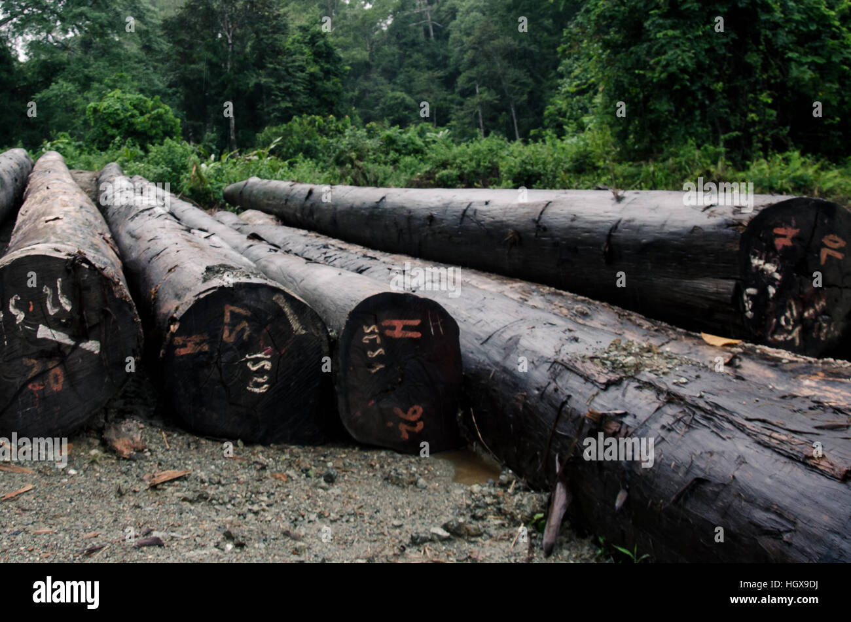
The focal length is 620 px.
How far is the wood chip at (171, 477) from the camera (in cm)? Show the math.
Edge pixels: (148, 484), (189, 471)
Physical size ≈ 21.0 cm
Size in the image = √((189 − 148)² + (484 − 471)²) = 43 px
Distance from the camera = focal length × physical size / size in the image = 620 × 21.0 / 43 = 302.8 cm
